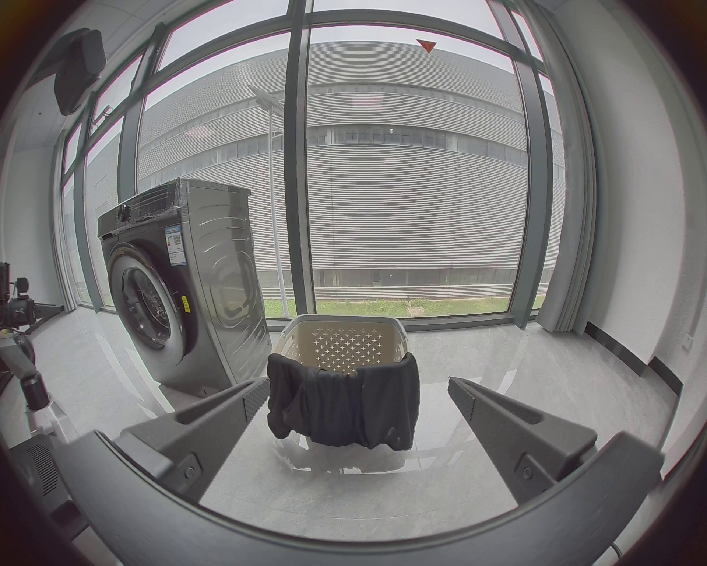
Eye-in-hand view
Please report the distance between the lens and the surface at x=290, y=441. Roughly is fine.
Answer: 52 cm
Do you think the surface at x=339, y=202 or the surface at x=357, y=391 is closer to the camera?
Answer: the surface at x=357, y=391
Is the surface at x=356, y=458 more remote from the camera than the surface at x=422, y=248? Write 1 for yes and 0 for no.
Answer: 0
What depth does the camera see the surface at x=245, y=125 at? Roughly is fine.
Answer: 81 cm
Estimate the camera's range to the surface at x=418, y=335. Roughly is fine.
Answer: 112 cm
If you stretched a string from the surface at x=422, y=248 straight to the surface at x=357, y=391, how long would it be? Roughly is fine.
Answer: 88 cm
